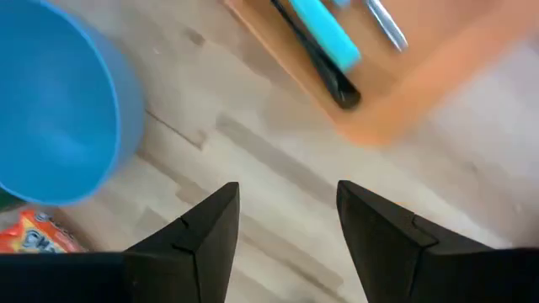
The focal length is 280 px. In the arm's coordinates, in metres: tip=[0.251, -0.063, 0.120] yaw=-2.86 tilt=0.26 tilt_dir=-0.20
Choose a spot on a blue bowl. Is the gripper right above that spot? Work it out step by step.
Blue bowl: at (72, 104)
Where the gripper would land: (316, 136)
Error right in the picture ≈ -0.228 m
Error up in the picture ≈ 0.023 m
Picture right, in the arm's axes = (cos(yaw), sin(yaw)) = (cos(-2.86), sin(-2.86)) = (-0.961, -0.278)
Picture up, in the arm's axes = (-sin(yaw), cos(yaw)) = (0.278, -0.961)
Move = error right × picture right + error up × picture up = -0.228 × (-0.961, -0.278) + 0.023 × (0.278, -0.961) = (0.226, 0.041) m
New position = tip + move = (0.251, -0.063) + (0.226, 0.041) = (0.477, -0.022) m
Distance to move = √(0.226² + 0.041²) = 0.230 m
Lined up (within 0.02 m)? 0.230 ≥ 0.02, so no
